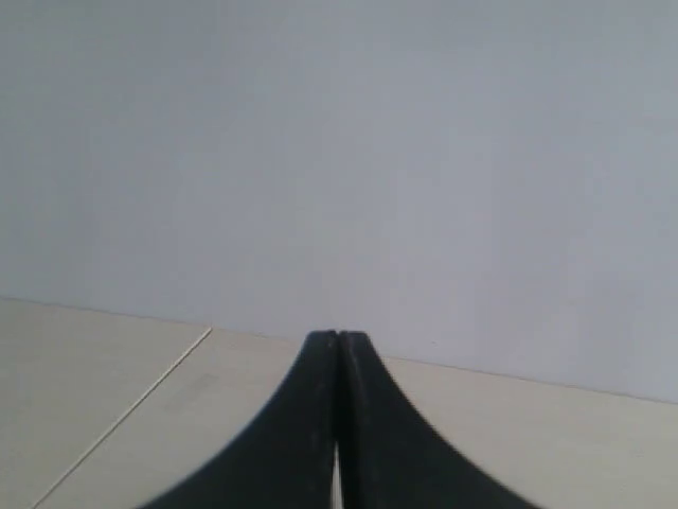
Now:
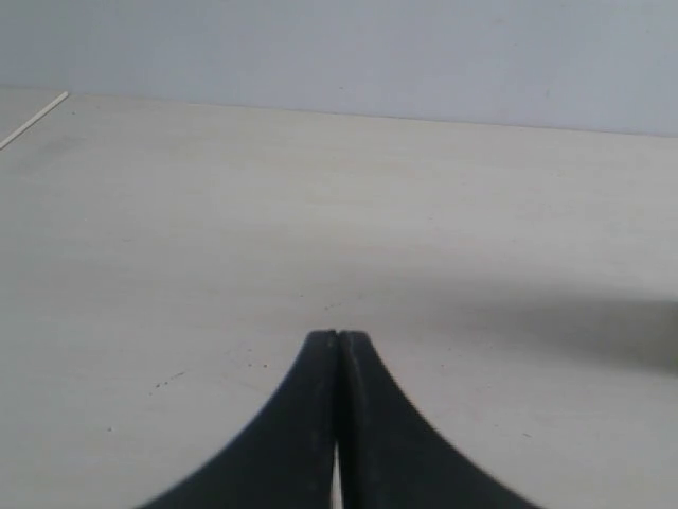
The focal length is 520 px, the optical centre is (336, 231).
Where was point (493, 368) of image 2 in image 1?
out of view
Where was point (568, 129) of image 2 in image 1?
[630, 409]
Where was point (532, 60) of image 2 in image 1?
[588, 348]
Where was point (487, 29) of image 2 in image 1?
[546, 320]
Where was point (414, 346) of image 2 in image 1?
out of view
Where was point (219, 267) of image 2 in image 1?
out of view
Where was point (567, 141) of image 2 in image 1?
[629, 422]
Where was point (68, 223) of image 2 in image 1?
hidden
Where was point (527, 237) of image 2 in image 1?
out of view
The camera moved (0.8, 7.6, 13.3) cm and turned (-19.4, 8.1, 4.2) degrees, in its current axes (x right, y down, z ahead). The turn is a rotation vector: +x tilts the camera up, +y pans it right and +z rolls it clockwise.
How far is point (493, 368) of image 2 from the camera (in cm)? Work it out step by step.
In image 1: out of view, so can't triangulate
Depth ≈ 31.1 cm
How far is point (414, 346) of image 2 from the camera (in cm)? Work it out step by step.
In image 1: out of view, so can't triangulate
Depth ≈ 32.1 cm
